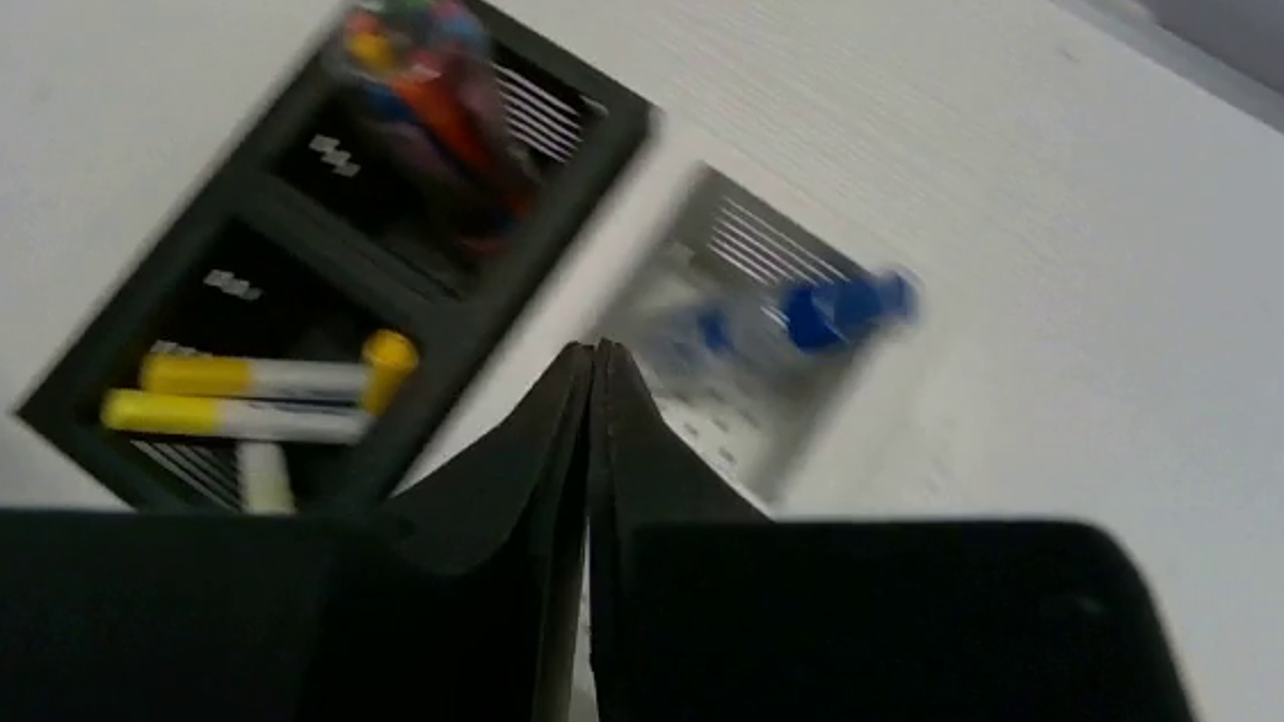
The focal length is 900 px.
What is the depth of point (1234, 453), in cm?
38.3
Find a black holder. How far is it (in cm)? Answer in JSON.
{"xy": [305, 250], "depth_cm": 27.3}
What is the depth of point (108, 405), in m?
0.267
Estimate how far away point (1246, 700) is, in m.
0.359
